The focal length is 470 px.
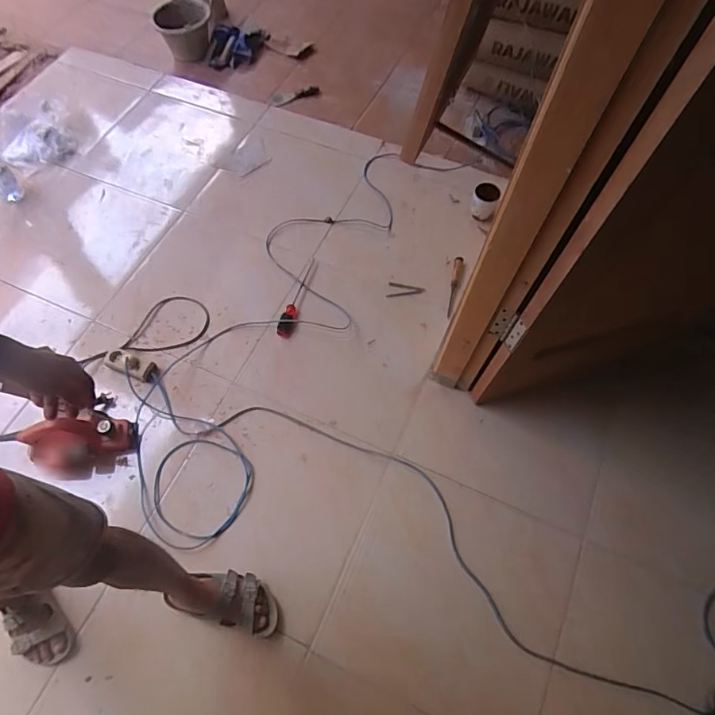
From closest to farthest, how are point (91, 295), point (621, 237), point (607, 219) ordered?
point (607, 219) → point (621, 237) → point (91, 295)

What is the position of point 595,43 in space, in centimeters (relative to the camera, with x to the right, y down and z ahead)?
(25.7, -33.9, 52.8)

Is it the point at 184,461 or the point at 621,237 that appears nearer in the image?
the point at 621,237

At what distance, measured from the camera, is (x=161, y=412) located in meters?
1.220

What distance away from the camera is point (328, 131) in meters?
1.607

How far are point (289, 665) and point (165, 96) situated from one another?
185.1 cm

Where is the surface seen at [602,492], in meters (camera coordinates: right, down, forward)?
(0.584, 0.323, 1.129)

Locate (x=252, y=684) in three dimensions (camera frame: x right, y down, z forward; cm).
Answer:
(-22.6, 70.2, 97.1)

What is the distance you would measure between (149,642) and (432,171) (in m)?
1.546

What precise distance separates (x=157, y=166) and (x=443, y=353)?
3.873 ft

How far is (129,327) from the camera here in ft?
4.388

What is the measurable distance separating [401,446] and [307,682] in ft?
1.842

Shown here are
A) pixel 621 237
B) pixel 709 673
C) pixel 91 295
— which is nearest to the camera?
pixel 621 237

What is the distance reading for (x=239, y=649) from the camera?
1.000 meters

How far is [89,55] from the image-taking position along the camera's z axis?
70.84 inches

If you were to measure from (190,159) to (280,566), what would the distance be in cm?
136.5

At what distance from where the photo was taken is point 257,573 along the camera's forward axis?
1.064 metres

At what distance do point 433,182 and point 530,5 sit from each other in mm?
541

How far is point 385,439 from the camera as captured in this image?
121.1 cm

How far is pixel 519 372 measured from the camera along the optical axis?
1.190 metres

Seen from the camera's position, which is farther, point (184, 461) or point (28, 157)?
point (28, 157)

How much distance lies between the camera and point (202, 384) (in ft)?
4.159

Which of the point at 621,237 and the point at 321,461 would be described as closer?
the point at 621,237
